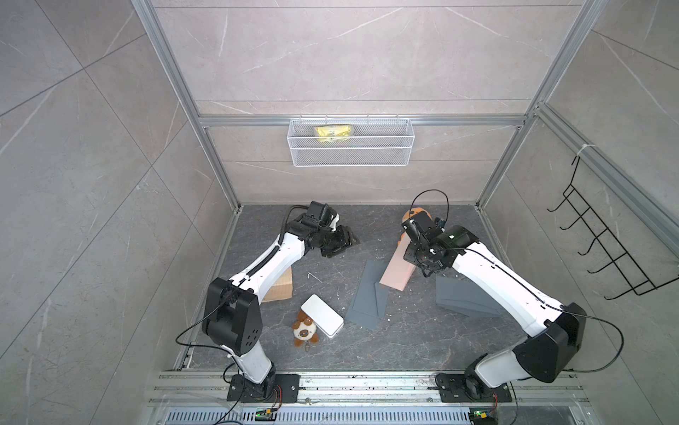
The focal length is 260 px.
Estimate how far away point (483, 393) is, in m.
0.656
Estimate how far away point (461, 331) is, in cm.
86.0
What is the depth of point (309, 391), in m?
0.761
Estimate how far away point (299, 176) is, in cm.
116.1
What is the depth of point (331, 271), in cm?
100.3
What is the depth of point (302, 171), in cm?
114.0
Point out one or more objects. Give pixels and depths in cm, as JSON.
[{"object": "white wire mesh basket", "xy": [318, 142], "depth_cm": 90.7}, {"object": "black wire hook rack", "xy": [572, 194], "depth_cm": 77.6}, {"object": "aluminium base rail", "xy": [179, 398], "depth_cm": 73.8}, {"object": "white rectangular box", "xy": [326, 318], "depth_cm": 83.4}, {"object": "brown white dog plush", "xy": [305, 328], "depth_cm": 82.9}, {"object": "yellow packet in basket", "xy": [327, 133], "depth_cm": 85.5}]
